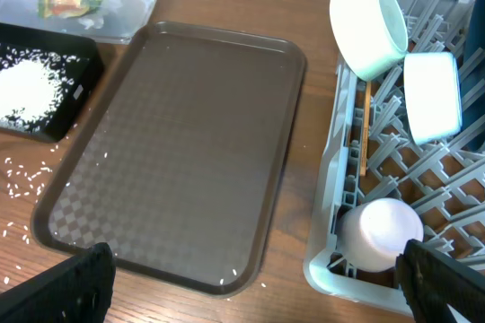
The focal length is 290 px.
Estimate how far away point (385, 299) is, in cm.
30.3
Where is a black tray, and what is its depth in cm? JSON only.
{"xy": [163, 187], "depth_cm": 39.5}
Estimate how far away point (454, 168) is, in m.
0.388
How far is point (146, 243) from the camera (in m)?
0.363
